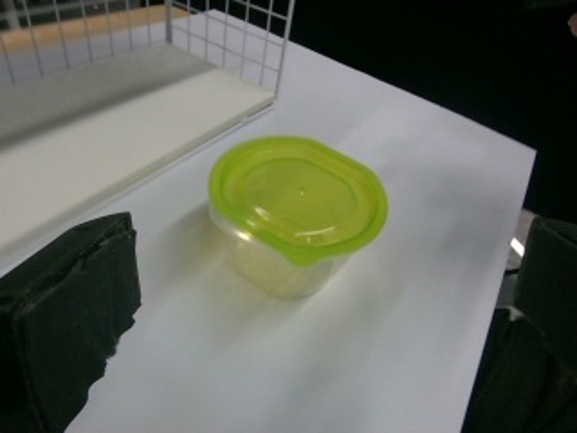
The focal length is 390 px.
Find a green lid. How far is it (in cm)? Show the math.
Position in the image: (296, 193)
Opposite edges: (225, 153), (371, 239)
Span in the image = √((371 - 225)² + (239 - 153)²) = 169 px
Real span ≈ 10.2 cm
Distance from the camera = focal length × real span / span in the image = 390 × 10.2 / 169 = 23.5 cm
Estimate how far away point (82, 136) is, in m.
0.303
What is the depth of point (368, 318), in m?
0.249
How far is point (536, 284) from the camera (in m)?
0.079
